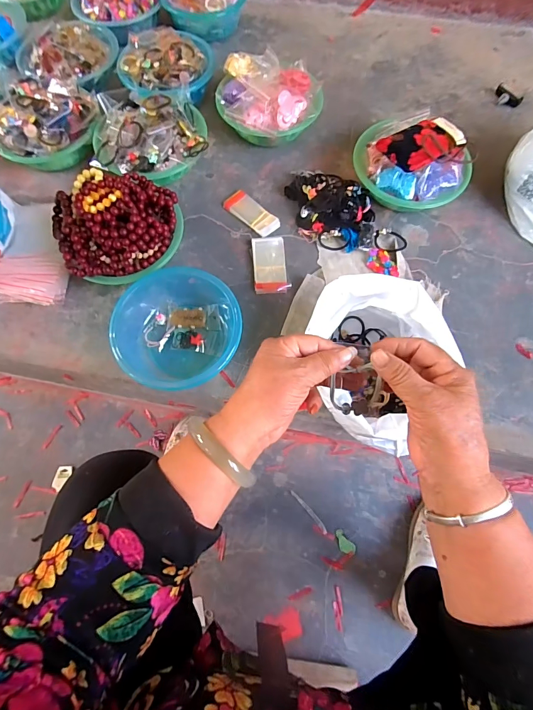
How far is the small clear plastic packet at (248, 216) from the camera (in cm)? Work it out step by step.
Edge pixels: (229, 196), (274, 232)
Actual span ≈ 12.5 cm
Span in pixels = √((274 - 229)² + (232 - 196)²) = 58 px
Focal length ≈ 360 px
Distance from the camera = focal length · actual span / span in pixels = 360 · 12.5 / 58 = 77.6 cm
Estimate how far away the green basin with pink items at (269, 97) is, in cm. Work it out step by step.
Edge pixels: (215, 97), (324, 97)
Actual span ≈ 25.0 cm
Span in pixels = 324 - 215 = 109 px
Distance from the camera = focal length · actual span / span in pixels = 360 · 25.0 / 109 = 82.6 cm
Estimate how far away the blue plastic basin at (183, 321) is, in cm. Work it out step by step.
Edge pixels: (108, 330), (242, 330)
Actual span ≈ 24.8 cm
Span in pixels = 242 - 108 = 134 px
Distance from the camera = focal length · actual span / span in pixels = 360 · 24.8 / 134 = 66.6 cm
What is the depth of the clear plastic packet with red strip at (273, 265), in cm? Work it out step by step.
Edge pixels: (268, 237), (272, 293)
Actual span ≈ 11.4 cm
Span in pixels = √((272 - 268)² + (293 - 237)²) = 56 px
Distance from the camera = focal length · actual span / span in pixels = 360 · 11.4 / 56 = 73.3 cm
